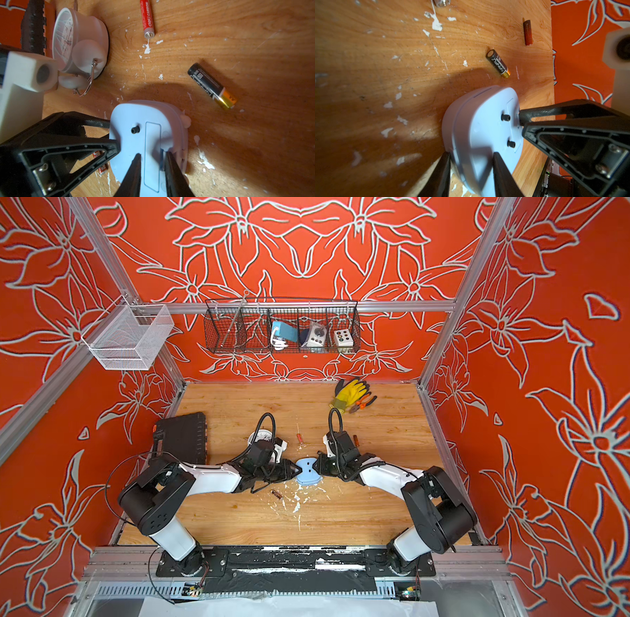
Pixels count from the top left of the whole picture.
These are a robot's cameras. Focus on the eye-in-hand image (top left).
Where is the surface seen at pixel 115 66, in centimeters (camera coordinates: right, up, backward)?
(-6.8, 4.9, -19.4)

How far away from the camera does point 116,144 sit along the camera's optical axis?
0.400ft

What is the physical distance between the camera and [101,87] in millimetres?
216

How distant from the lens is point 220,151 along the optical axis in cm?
10.6

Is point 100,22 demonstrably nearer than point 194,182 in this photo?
No

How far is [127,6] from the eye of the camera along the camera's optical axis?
179 mm

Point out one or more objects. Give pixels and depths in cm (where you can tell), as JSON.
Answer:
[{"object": "blue alarm", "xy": [153, 115], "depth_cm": 10.3}, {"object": "red battery", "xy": [102, 169]}]

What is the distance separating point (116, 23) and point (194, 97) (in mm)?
179

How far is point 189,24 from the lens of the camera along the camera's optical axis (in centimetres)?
12.4

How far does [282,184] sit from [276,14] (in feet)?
0.402

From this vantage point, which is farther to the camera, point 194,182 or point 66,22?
point 66,22

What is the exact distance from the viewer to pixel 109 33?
8.05 inches

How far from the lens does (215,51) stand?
109mm

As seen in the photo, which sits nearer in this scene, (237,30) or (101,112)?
(237,30)

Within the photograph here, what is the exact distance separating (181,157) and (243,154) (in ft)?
0.174

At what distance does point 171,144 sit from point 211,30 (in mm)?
111

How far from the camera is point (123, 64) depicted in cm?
18.3

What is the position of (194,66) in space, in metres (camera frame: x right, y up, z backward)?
(0.039, 0.027, -0.108)
